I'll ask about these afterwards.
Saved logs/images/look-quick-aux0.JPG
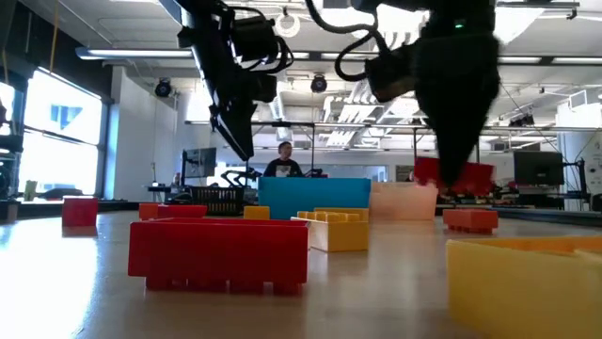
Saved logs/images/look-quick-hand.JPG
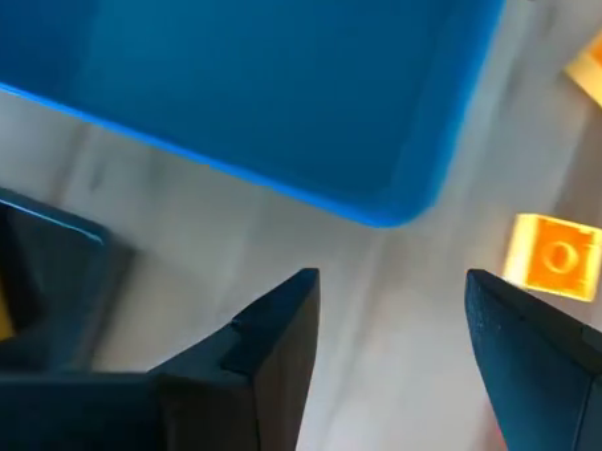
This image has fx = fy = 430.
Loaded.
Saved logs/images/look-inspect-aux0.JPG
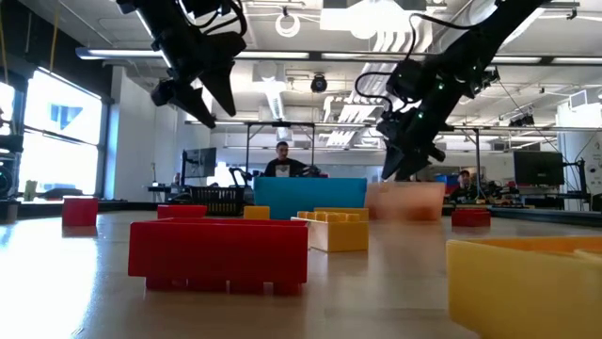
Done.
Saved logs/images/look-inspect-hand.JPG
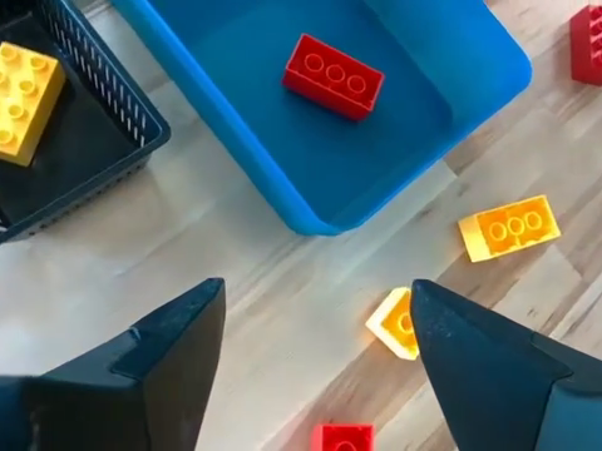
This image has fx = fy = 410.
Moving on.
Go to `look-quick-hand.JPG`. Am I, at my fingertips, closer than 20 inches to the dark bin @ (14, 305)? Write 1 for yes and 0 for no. 1
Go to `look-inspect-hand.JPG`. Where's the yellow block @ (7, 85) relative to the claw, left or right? left
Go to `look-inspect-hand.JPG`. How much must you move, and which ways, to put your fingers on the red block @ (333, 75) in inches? 0.8 inches right, 2.4 inches up, 8.2 inches forward
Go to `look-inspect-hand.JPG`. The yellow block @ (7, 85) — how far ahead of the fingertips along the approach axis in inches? roughly 5.9 inches
